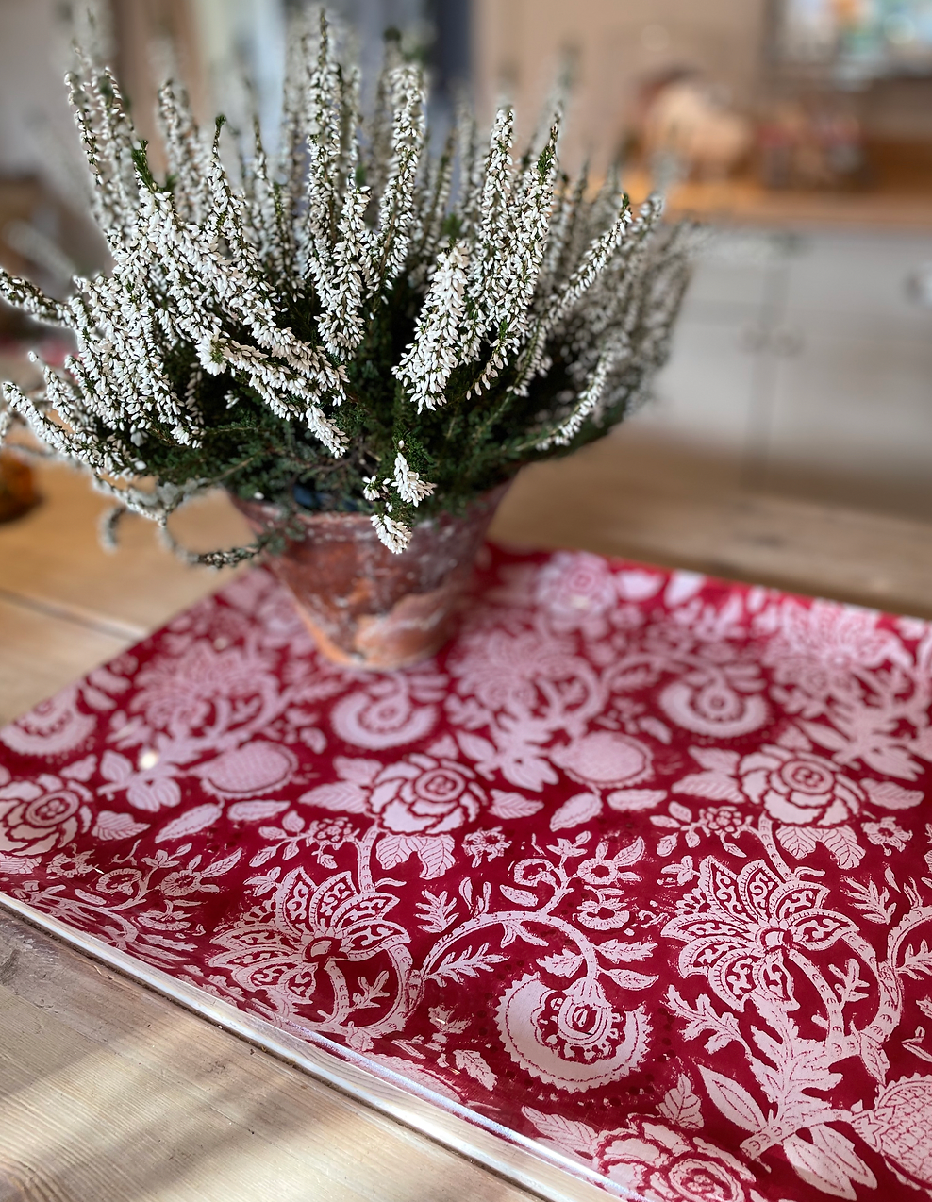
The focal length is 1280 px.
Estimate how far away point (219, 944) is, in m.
0.574
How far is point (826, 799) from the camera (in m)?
0.639
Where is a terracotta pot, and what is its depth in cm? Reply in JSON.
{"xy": [377, 580], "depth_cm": 68.7}
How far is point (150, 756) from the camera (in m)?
0.682
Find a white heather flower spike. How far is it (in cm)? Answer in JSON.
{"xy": [438, 332], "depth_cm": 55.6}
